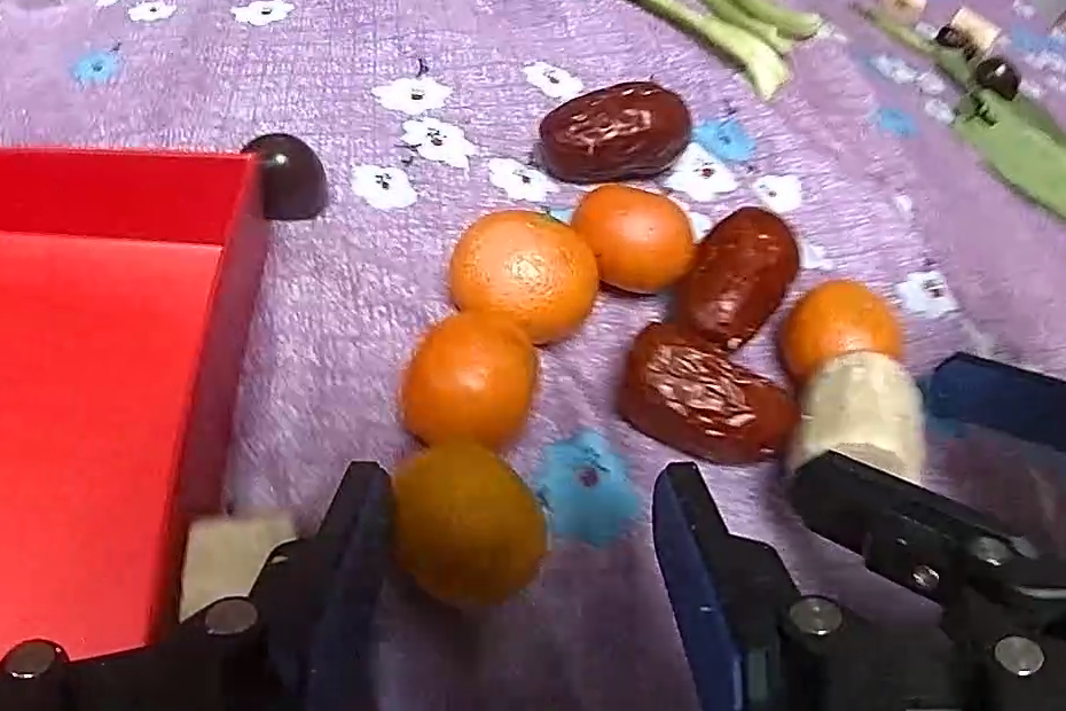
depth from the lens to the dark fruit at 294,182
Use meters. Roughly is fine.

0.19m.

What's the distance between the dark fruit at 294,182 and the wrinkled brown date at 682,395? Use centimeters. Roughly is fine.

12cm.

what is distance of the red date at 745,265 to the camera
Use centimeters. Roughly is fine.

18cm.

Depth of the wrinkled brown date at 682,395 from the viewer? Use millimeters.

154mm.

